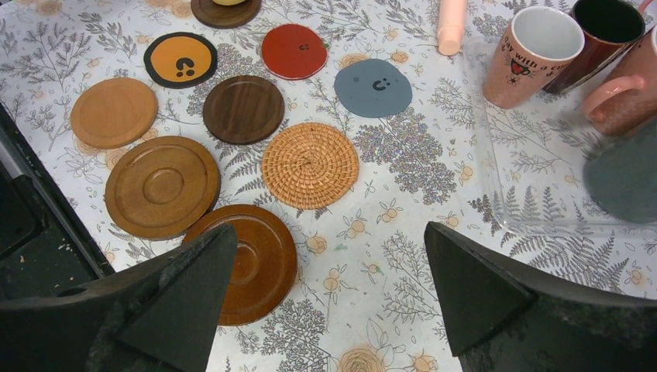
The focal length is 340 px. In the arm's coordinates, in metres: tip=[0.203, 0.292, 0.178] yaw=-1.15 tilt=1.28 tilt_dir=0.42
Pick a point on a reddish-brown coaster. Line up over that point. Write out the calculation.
Reddish-brown coaster: pixel (263, 274)
Where the gripper would land: (330, 284)
Offset right in the picture ≈ -0.060 m
Offset up in the picture ≈ 0.007 m
Picture right, in the arm's axes = (cos(yaw), sin(yaw)) = (cos(-1.15), sin(-1.15)) = (0.408, -0.913)
Picture up, in the arm's axes = (-sin(yaw), cos(yaw)) = (0.913, 0.408)
Move = offset right × picture right + offset up × picture up = -0.060 × (0.408, -0.913) + 0.007 × (0.913, 0.408) = (-0.018, 0.058) m
Goal = tip + move = (0.203, 0.292) + (-0.018, 0.058) = (0.185, 0.350) m
Distance to move = √((-0.018)² + 0.058²) = 0.061 m
Lined up to begin with (within 0.02 m)? 0.061 ≥ 0.02, so no
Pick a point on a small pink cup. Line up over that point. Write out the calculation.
Small pink cup: pixel (619, 105)
Where the gripper would land: (330, 284)
Offset right in the picture ≈ 0.286 m
Offset up in the picture ≈ 0.164 m
Picture right, in the arm's axes = (cos(yaw), sin(yaw)) = (cos(-1.15), sin(-1.15)) = (0.408, -0.913)
Picture up, in the arm's axes = (-sin(yaw), cos(yaw)) = (0.913, 0.408)
Move = offset right × picture right + offset up × picture up = 0.286 × (0.408, -0.913) + 0.164 × (0.913, 0.408) = (0.266, -0.194) m
Goal = tip + move = (0.203, 0.292) + (0.266, -0.194) = (0.469, 0.098) m
Distance to move = √(0.266² + (-0.194)²) = 0.329 m
Lined up to begin with (within 0.02 m)? 0.329 ≥ 0.02, so no
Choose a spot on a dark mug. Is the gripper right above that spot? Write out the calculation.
Dark mug: pixel (610, 19)
Where the gripper would land: (330, 284)
Offset right in the picture ≈ 0.281 m
Offset up in the picture ≈ 0.247 m
Picture right, in the arm's axes = (cos(yaw), sin(yaw)) = (cos(-1.15), sin(-1.15)) = (0.408, -0.913)
Picture up, in the arm's axes = (-sin(yaw), cos(yaw)) = (0.913, 0.408)
Move = offset right × picture right + offset up × picture up = 0.281 × (0.408, -0.913) + 0.247 × (0.913, 0.408) = (0.340, -0.156) m
Goal = tip + move = (0.203, 0.292) + (0.340, -0.156) = (0.543, 0.136) m
Distance to move = √(0.340² + (-0.156)²) = 0.374 m
Lined up (within 0.02 m)? 0.374 ≥ 0.02, so no
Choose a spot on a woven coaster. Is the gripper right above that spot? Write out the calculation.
Woven coaster: pixel (308, 158)
Where the gripper would land: (330, 284)
Offset right in the picture ≈ -0.023 m
Offset up in the picture ≈ 0.125 m
Picture right, in the arm's axes = (cos(yaw), sin(yaw)) = (cos(-1.15), sin(-1.15)) = (0.408, -0.913)
Picture up, in the arm's axes = (-sin(yaw), cos(yaw)) = (0.913, 0.408)
Move = offset right × picture right + offset up × picture up = -0.023 × (0.408, -0.913) + 0.125 × (0.913, 0.408) = (0.105, 0.072) m
Goal = tip + move = (0.203, 0.292) + (0.105, 0.072) = (0.308, 0.364) m
Distance to move = √(0.105² + 0.072²) = 0.127 m
Lined up (within 0.02 m)? 0.127 ≥ 0.02, so no
